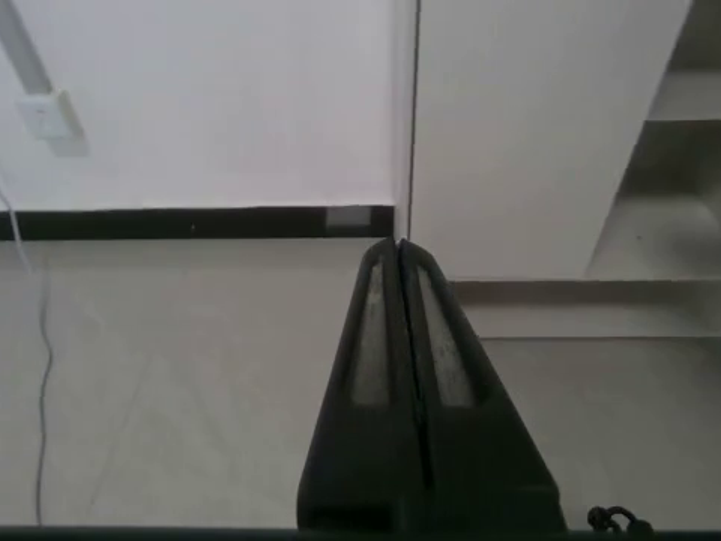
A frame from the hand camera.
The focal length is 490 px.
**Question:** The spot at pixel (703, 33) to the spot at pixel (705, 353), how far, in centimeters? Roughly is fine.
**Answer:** My estimate is 40 cm.

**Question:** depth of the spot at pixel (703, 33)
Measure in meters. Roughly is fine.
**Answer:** Around 0.59 m.

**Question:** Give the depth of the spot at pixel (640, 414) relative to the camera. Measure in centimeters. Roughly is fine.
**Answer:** Approximately 58 cm.

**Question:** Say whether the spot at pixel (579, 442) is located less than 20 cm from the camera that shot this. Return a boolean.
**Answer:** False

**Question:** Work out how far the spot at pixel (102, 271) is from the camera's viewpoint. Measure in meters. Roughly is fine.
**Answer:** The camera is 0.75 m from the spot at pixel (102, 271).

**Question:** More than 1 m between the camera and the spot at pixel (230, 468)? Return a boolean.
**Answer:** False

